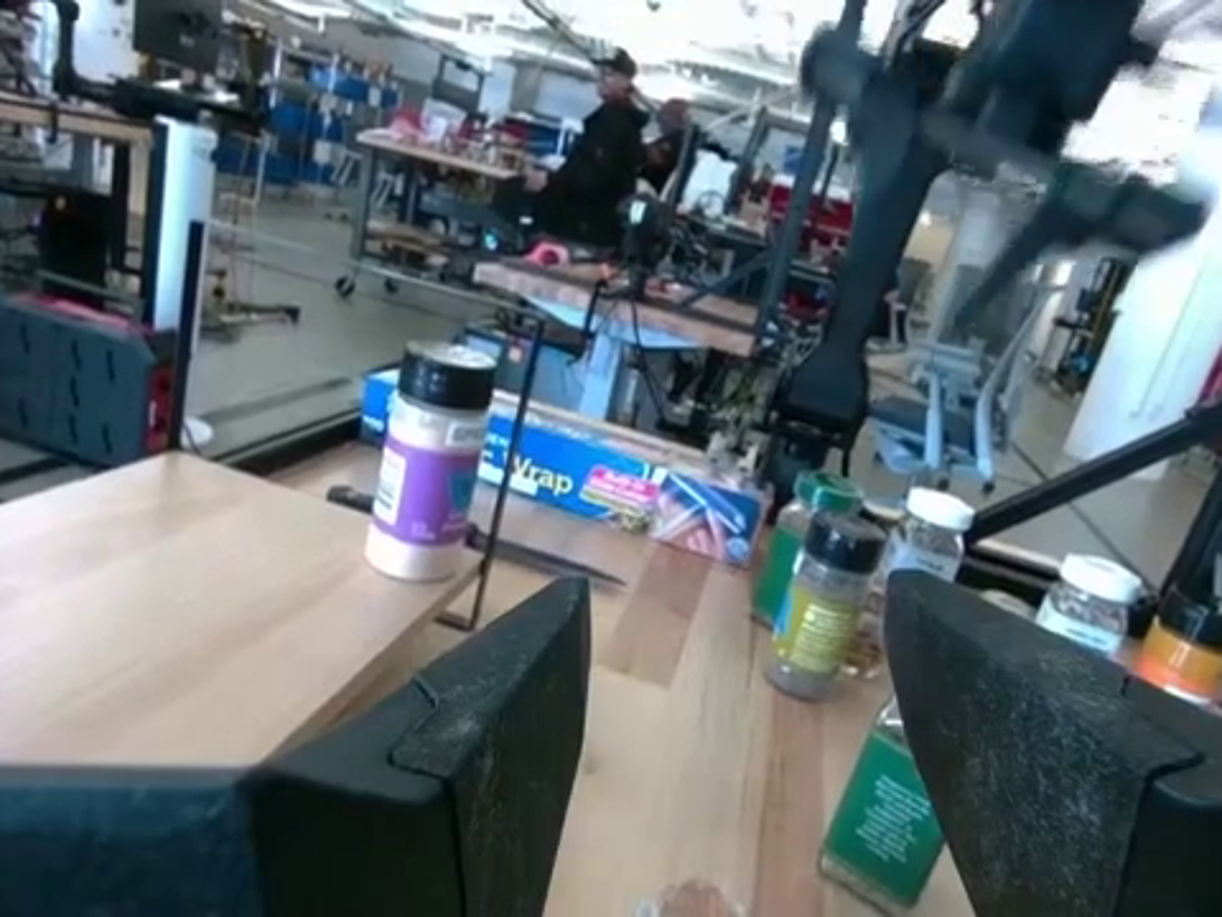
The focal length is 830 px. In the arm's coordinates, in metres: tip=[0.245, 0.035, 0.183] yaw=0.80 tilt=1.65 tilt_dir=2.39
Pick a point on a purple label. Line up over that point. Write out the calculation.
Purple label: at (426, 480)
Spot straight below the gripper: below the picture
Offset right in the picture ≈ -0.100 m
Offset up in the picture ≈ 0.274 m
Picture right, in the arm's axes = (cos(yaw), sin(yaw)) = (cos(0.80), sin(0.80)) = (0.697, 0.717)
Picture up, in the arm's axes = (-sin(yaw), cos(yaw)) = (-0.717, 0.697)
Move = offset right × picture right + offset up × picture up = -0.100 × (0.697, 0.717) + 0.274 × (-0.717, 0.697) = (-0.266, 0.119) m
Target = tip + move = (0.245, 0.035) + (-0.266, 0.119) = (-0.021, 0.154) m
Distance to move = √((-0.266)² + 0.119²) = 0.291 m
Lined up already (within 0.02 m)? 0.291 ≥ 0.02, so no
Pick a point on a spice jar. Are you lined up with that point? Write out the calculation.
Spice jar: at (838, 559)
Spot straight below the gripper: below the picture
Offset right in the picture ≈ 0.121 m
Offset up in the picture ≈ 0.332 m
Picture right, in the arm's axes = (cos(yaw), sin(yaw)) = (cos(0.80), sin(0.80)) = (0.697, 0.717)
Picture up, in the arm's axes = (-sin(yaw), cos(yaw)) = (-0.717, 0.697)
Move = offset right × picture right + offset up × picture up = 0.121 × (0.697, 0.717) + 0.332 × (-0.717, 0.697) = (-0.154, 0.318) m
Target = tip + move = (0.245, 0.035) + (-0.154, 0.318) = (0.091, 0.353) m
Distance to move = √((-0.154)² + 0.318²) = 0.353 m
Lined up (within 0.02 m)? 0.353 ≥ 0.02, so no
